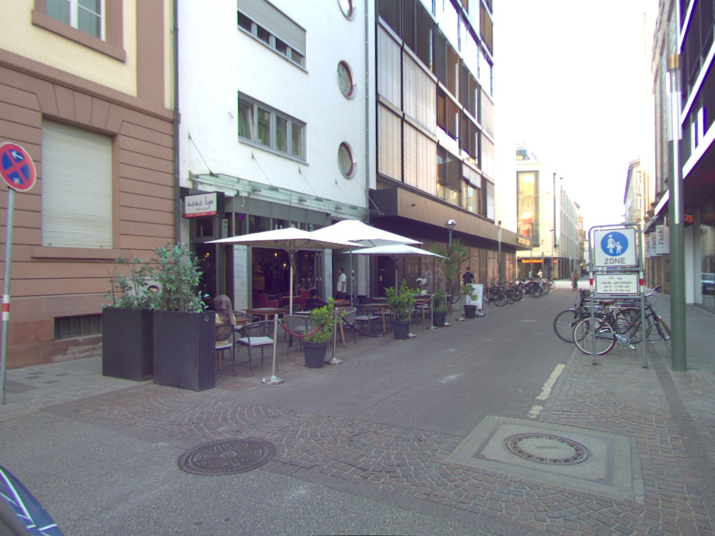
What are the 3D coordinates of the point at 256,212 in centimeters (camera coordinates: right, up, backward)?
(-269, 145, -1195)

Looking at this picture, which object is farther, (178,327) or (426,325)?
(426,325)

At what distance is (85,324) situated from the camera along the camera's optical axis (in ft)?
26.9

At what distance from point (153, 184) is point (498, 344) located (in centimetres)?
794

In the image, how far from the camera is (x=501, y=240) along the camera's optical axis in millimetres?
26357

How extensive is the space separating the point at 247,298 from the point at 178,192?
3.23 m

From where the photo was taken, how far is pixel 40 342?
24.3 ft

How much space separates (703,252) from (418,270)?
11580mm

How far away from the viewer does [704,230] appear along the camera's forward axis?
15.8 meters

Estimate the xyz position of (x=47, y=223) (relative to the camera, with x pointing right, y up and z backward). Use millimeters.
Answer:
(-5322, 741, -7745)

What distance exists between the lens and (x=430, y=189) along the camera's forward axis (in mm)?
22733

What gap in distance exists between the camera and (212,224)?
11.3 meters

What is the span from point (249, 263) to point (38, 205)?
16.4 ft

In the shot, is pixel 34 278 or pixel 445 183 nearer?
pixel 34 278

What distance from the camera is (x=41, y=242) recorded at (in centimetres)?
757

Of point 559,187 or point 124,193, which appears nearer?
point 124,193

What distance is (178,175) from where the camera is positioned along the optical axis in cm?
963

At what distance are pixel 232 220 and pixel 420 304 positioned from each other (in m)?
5.17

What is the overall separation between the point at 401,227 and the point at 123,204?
502 inches

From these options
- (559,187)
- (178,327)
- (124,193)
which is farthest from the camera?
(559,187)

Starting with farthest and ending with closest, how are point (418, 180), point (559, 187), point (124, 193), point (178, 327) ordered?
point (559, 187)
point (418, 180)
point (124, 193)
point (178, 327)

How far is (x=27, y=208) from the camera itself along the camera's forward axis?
7.29 m

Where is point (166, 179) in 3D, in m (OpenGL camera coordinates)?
(-4.04, 1.81, -9.51)
